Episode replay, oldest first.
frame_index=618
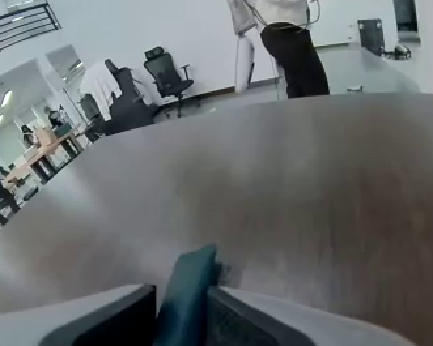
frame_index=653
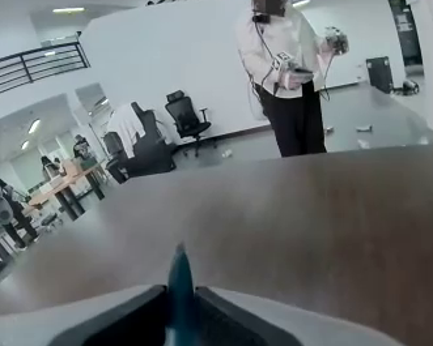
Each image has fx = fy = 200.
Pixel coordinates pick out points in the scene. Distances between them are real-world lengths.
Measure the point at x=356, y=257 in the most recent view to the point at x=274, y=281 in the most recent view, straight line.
0.084 metres
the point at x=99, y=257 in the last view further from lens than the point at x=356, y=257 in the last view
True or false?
true
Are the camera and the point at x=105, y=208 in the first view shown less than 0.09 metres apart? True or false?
false
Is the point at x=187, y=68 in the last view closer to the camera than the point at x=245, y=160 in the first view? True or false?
false
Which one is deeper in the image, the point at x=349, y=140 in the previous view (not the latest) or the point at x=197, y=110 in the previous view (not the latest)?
the point at x=197, y=110 in the previous view (not the latest)
